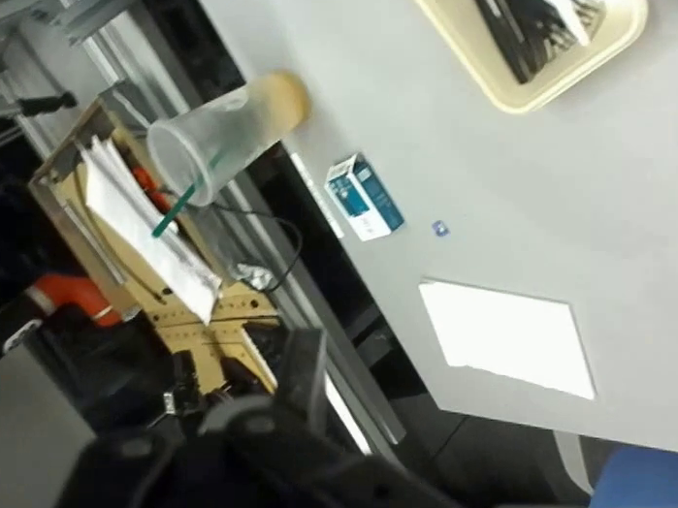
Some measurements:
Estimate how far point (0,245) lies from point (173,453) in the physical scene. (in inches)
113.5 in
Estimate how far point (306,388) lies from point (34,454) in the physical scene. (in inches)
114.9 in
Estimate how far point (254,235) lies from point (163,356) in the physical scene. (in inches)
37.8 in
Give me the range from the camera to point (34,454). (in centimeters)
272.0 cm
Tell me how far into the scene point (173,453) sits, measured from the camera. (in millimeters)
112 mm
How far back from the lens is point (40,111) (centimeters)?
134.8 cm
